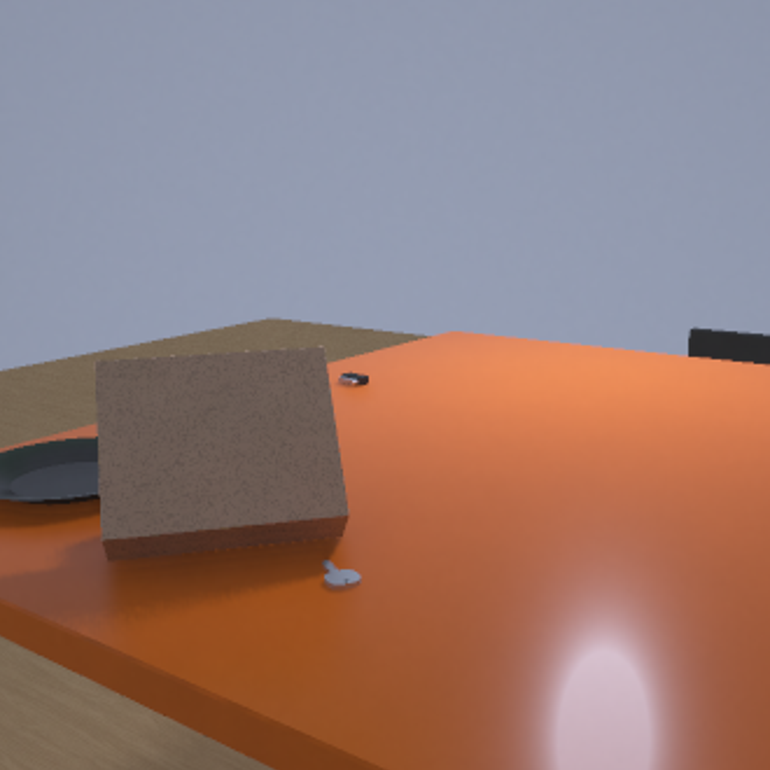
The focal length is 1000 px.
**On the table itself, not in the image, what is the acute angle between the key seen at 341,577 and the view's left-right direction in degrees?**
65

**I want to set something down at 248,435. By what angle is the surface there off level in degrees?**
51

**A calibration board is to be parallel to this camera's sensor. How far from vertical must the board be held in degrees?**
13

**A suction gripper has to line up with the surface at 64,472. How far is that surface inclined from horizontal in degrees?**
1

